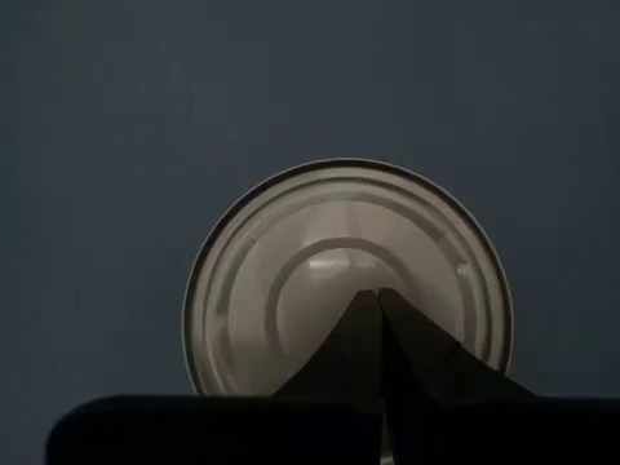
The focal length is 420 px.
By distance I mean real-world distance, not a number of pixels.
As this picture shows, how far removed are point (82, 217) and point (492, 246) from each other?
14.3cm

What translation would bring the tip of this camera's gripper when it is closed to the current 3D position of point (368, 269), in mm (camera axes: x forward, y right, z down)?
(26, 2, -7)

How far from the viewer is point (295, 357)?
5.24 inches

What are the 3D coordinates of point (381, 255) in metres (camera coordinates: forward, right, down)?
(0.135, 0.023, 0.007)

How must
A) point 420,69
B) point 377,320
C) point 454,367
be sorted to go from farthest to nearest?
point 420,69
point 377,320
point 454,367

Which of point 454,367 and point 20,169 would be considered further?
point 20,169

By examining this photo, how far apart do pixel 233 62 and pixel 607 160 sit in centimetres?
13.7

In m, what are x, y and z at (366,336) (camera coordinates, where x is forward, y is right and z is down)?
(0.076, 0.010, 0.019)

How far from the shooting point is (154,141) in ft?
0.516

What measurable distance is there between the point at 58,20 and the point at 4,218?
82mm

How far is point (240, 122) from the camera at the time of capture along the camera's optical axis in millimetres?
154

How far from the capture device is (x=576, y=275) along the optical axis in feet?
0.424

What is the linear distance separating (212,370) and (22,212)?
0.093 metres

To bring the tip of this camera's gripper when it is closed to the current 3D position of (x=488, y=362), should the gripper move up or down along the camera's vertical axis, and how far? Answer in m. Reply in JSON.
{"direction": "down", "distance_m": 0.021}

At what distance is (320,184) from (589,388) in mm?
105

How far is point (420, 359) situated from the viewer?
0.220 ft

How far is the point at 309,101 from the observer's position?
0.153m

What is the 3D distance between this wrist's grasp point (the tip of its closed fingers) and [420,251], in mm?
34

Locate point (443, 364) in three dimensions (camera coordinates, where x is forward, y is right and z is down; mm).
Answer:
(65, 21, 21)

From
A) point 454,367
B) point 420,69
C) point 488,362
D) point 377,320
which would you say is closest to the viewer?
point 454,367

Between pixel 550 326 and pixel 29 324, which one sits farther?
pixel 29 324

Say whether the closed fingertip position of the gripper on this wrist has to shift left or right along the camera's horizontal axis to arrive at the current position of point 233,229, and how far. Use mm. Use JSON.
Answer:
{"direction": "left", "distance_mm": 42}

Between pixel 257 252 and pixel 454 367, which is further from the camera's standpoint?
pixel 257 252

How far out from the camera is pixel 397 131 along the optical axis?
14.6 cm

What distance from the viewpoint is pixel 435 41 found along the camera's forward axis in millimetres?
151

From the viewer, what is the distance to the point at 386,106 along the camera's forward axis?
148 mm

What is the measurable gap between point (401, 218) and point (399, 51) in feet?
0.209
